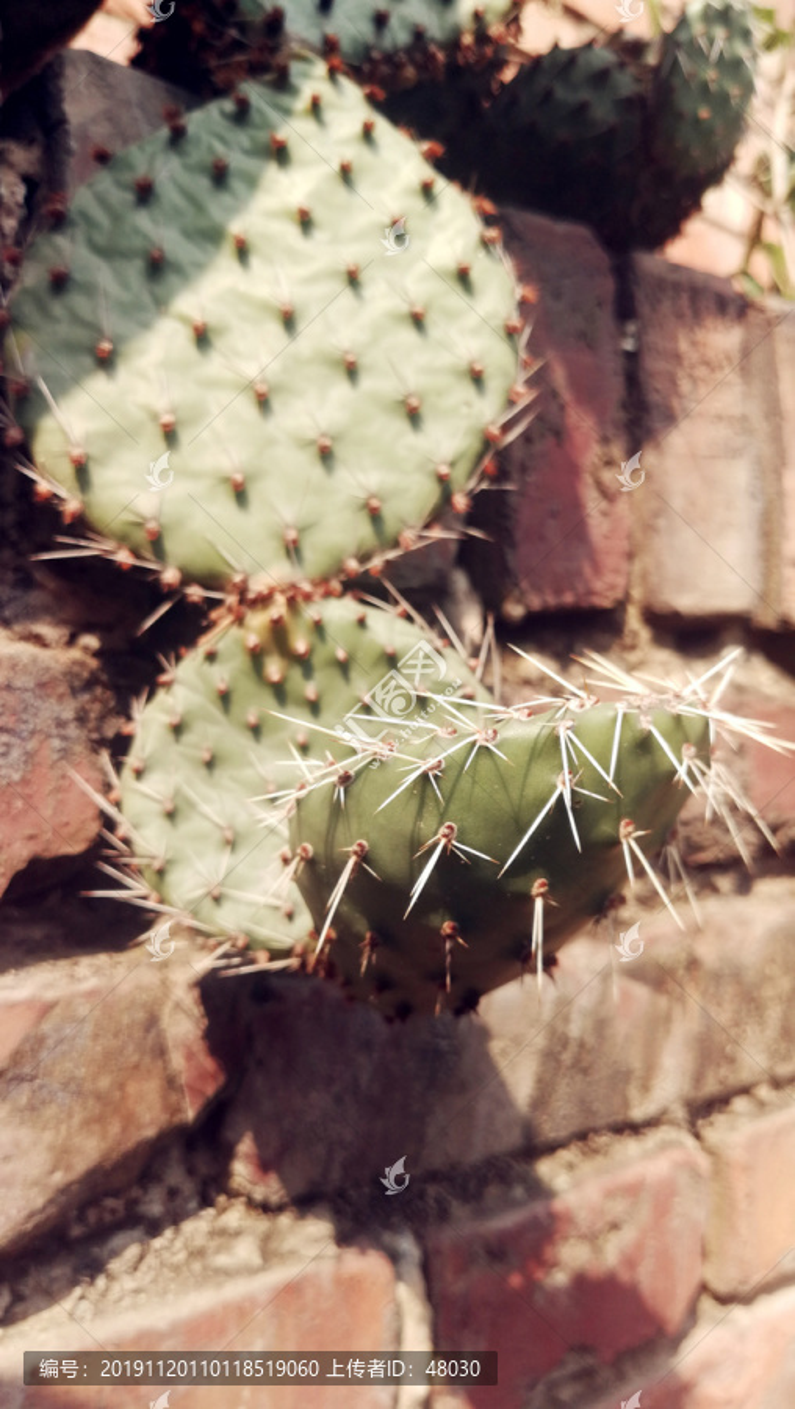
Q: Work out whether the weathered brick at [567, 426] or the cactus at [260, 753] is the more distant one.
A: weathered brick
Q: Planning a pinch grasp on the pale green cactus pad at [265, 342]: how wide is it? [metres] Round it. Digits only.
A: 0.14
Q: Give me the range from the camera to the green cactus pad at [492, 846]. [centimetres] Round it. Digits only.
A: 40
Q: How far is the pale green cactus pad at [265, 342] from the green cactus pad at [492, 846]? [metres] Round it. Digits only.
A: 0.18
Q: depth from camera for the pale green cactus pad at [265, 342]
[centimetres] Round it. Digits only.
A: 50
